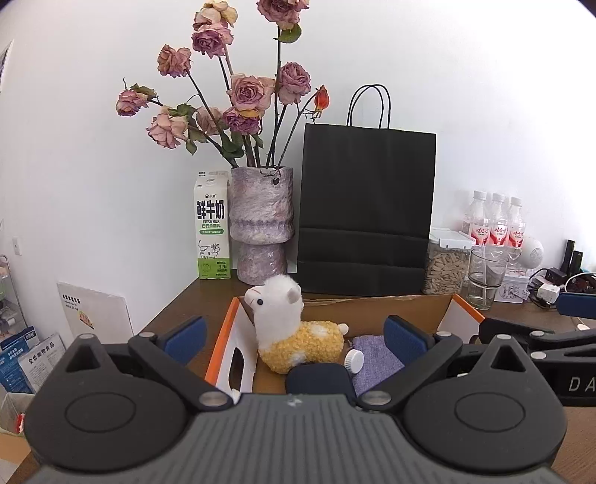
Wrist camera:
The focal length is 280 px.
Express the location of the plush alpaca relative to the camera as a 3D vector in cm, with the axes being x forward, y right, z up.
30.1, -0.8, -10.4

